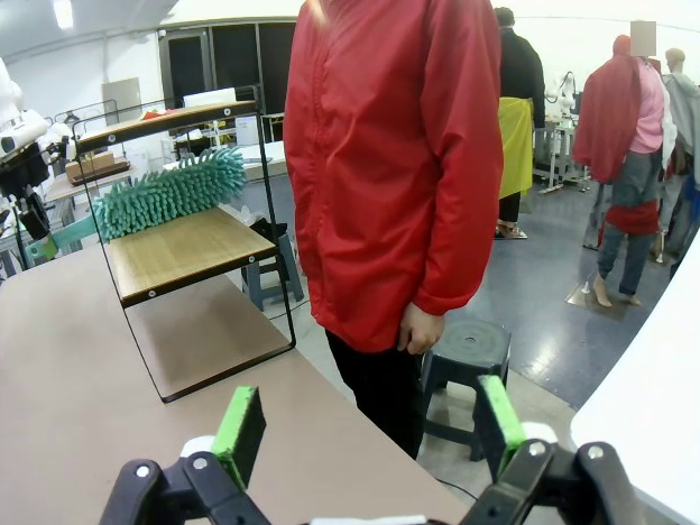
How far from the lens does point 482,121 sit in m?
0.493

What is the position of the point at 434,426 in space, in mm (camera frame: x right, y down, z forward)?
(293, 567, 1298)

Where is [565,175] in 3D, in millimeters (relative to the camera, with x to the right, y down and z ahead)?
(2547, -1046, 4240)

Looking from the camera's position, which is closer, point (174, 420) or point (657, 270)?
point (174, 420)

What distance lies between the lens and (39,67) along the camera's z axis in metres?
4.154

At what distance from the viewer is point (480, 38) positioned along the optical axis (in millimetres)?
462

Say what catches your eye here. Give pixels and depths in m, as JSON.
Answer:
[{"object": "person", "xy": [397, 164], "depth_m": 0.567}]

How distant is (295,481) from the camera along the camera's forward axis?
0.371m

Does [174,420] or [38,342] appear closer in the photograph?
[174,420]

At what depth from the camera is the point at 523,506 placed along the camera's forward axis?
7.0cm

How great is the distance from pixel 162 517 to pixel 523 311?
222.6 centimetres

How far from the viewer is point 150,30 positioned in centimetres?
518.1

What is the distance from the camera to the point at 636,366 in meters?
0.466

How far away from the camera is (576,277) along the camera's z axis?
2332mm

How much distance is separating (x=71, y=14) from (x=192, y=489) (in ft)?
16.399

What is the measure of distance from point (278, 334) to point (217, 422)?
0.622ft

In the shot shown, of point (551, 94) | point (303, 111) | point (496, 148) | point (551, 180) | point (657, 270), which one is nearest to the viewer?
point (496, 148)

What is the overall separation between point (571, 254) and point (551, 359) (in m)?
1.272
